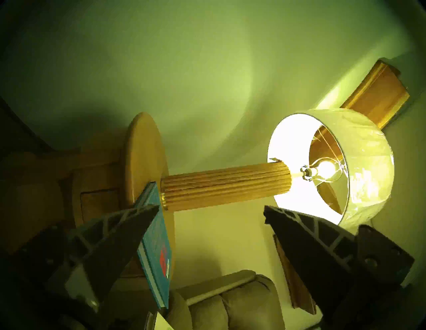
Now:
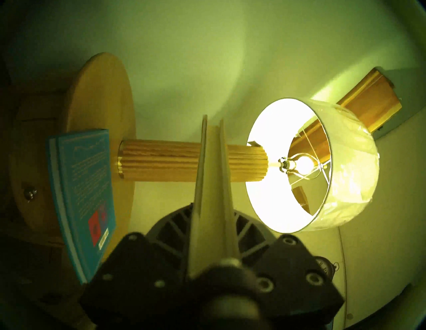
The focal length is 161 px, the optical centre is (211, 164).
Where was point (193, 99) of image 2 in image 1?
[210, 122]
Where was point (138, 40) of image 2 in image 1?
[155, 83]
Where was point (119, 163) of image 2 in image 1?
[163, 198]
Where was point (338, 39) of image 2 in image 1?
[340, 43]
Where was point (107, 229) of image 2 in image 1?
[168, 258]
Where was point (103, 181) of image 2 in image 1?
[160, 224]
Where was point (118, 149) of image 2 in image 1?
[160, 187]
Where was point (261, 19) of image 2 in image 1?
[265, 43]
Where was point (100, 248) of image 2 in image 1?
[167, 276]
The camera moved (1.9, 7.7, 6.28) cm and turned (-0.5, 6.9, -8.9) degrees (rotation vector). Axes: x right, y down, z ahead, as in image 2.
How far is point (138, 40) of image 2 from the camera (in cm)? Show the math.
Match in image 1: (155, 83)
Lens distortion: too large to triangulate
Estimated depth ≈ 45.1 cm
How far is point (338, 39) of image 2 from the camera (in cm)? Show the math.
Match in image 1: (340, 43)
Lens distortion: too large to triangulate
Estimated depth ≈ 44.7 cm
